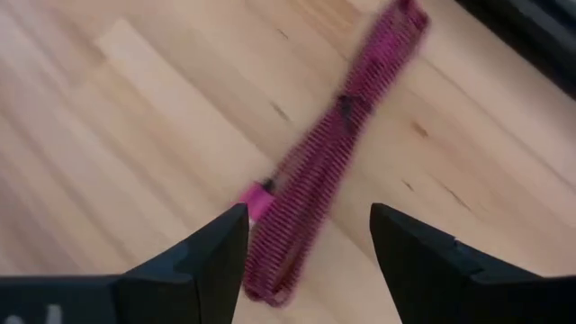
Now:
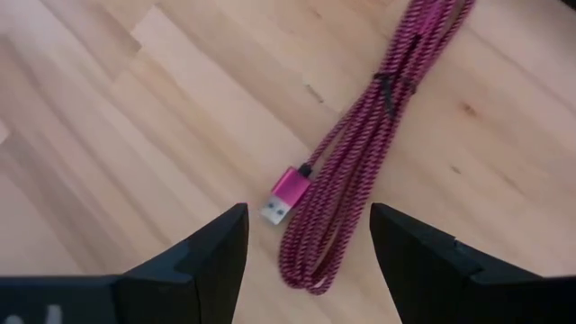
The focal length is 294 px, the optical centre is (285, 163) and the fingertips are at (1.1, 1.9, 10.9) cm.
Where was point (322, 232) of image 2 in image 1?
[284, 246]
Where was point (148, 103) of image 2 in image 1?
[111, 114]
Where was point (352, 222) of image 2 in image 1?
[312, 236]
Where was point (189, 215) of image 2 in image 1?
[149, 226]
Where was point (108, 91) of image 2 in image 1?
[68, 100]
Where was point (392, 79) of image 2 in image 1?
[354, 102]
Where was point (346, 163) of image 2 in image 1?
[309, 178]
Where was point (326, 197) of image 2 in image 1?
[288, 211]
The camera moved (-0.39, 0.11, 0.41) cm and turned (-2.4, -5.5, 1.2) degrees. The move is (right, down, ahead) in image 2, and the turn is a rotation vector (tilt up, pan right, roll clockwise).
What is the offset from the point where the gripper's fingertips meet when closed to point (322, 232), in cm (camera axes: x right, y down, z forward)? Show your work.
Same point in image 1: (284, 246)
Lens distortion: small
Without the rotation = (284, 246) rotated by (2.4, 5.5, -1.2) degrees = (314, 233)
Shift in x = 314 - 322 = -8 px, too small to triangulate
Estimated depth ≈ 14.2 cm
Right of the camera = (x - centre x) * depth / focal length = (322 - 285) * 14.2 / 294 = 1.8 cm
Down from the camera = (y - centre y) * depth / focal length = (232 - 163) * 14.2 / 294 = 3.3 cm
From the fingertips = (right, down, depth) - fingertips = (1.8, 3.3, 14.2) - (1.1, 1.9, 10.9) = (0.7, 1.4, 3.3) cm
Between the fingers? no
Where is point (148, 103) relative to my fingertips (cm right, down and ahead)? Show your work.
Same point in image 1: (111, 114)
Lens distortion: small
Without the rotation = (111, 114) rotated by (2.4, 5.5, -1.2) degrees = (145, 107)
Shift in y = 107 - 103 = 4 px, too small to triangulate
Estimated depth ≈ 16.8 cm
Right of the camera = (x - centre x) * depth / focal length = (148 - 285) * 16.8 / 294 = -7.8 cm
Down from the camera = (y - centre y) * depth / focal length = (103 - 163) * 16.8 / 294 = -3.4 cm
From the fingertips = (right, down, depth) - fingertips = (-7.8, -3.4, 16.8) - (1.1, 1.9, 10.9) = (-8.9, -5.3, 5.9) cm
Between the fingers? no
